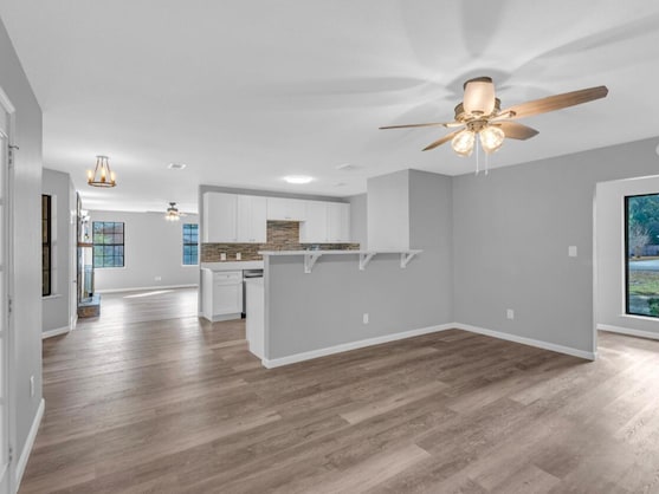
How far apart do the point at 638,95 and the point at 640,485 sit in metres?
2.56

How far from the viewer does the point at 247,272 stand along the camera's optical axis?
6.35m

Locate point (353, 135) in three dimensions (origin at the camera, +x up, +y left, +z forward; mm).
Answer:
(1110, -227, 3458)

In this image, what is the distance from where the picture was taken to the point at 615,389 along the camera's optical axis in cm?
327

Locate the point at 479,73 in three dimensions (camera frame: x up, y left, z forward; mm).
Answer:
(1094, -943, 2240)

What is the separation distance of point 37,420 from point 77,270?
4.44m

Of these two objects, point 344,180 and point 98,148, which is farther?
point 344,180

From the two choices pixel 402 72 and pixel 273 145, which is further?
pixel 273 145

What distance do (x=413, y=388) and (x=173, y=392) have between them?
2185 mm

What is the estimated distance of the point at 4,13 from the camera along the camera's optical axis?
154 centimetres

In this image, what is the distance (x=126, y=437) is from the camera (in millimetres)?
2334

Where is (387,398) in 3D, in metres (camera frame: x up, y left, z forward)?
(-1.30, -0.49, 3.00)

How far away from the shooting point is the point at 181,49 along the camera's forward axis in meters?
1.88

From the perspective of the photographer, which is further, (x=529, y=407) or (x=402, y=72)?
(x=529, y=407)

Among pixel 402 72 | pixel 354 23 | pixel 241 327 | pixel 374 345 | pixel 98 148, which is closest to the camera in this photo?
pixel 354 23

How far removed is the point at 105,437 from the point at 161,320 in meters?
3.98

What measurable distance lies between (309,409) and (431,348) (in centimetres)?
222

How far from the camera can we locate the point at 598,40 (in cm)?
191

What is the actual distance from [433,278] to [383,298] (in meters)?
1.02

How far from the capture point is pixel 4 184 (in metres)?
1.65

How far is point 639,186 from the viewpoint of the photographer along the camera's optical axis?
5201 millimetres

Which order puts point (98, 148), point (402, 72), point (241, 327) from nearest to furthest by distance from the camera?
1. point (402, 72)
2. point (98, 148)
3. point (241, 327)

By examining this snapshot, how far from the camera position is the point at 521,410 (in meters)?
2.83
